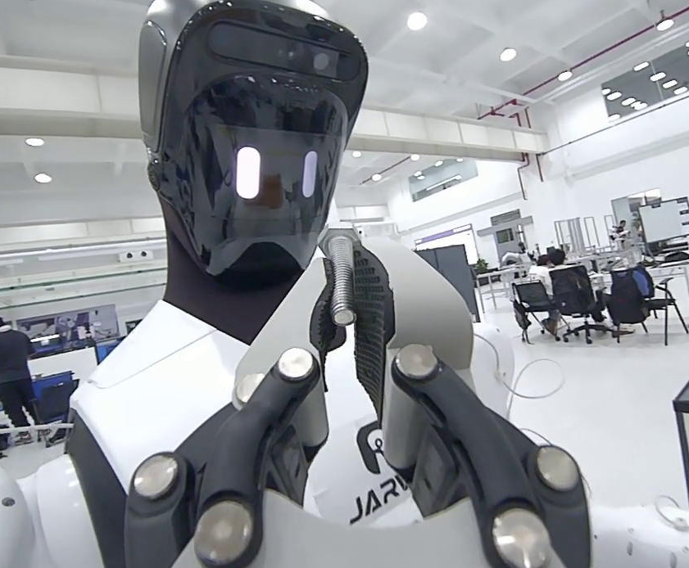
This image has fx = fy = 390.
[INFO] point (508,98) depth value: 6.8 meters
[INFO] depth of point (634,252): 4.9 meters
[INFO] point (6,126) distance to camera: 4.3 meters
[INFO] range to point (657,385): 2.8 meters
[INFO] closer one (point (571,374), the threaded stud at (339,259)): The threaded stud at (339,259)
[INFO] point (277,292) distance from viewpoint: 0.4 meters
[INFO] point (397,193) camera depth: 7.2 meters
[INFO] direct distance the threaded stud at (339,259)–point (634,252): 6.1 meters
